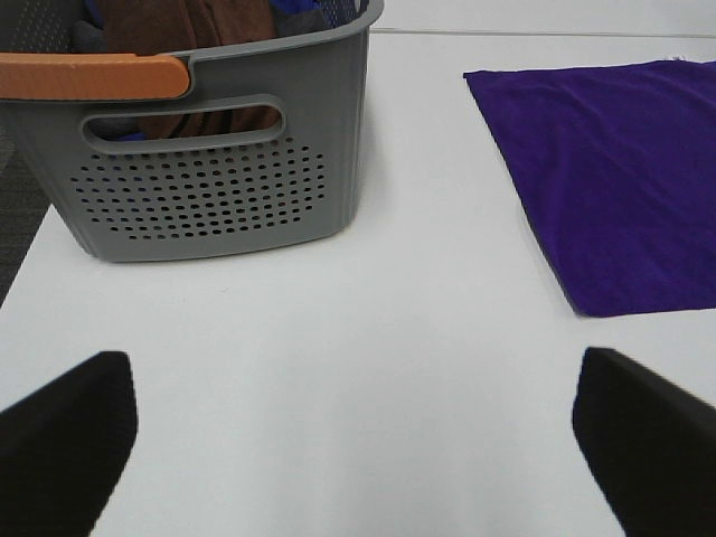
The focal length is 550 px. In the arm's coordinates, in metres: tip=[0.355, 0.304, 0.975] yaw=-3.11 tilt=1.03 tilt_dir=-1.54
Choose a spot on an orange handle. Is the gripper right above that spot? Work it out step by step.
Orange handle: at (95, 76)
Going straight down, the gripper lands: below the image
Gap right in the image ≈ -0.136 m
Gap up in the image ≈ 0.202 m
Image right, in the arm's axes = (cos(yaw), sin(yaw)) = (cos(-3.11), sin(-3.11)) = (-1.000, -0.032)
Image up, in the arm's axes = (-sin(yaw), cos(yaw)) = (0.032, -1.000)
Move = gap right × image right + gap up × image up = -0.136 × (-1.000, -0.032) + 0.202 × (0.032, -1.000) = (0.142, -0.198) m
Target = tip + move = (0.355, 0.304) + (0.142, -0.198) = (0.497, 0.106) m
Distance to move = √(0.142² + (-0.198)²) = 0.244 m
Lined up (within 0.02 m)? 0.244 ≥ 0.02, so no
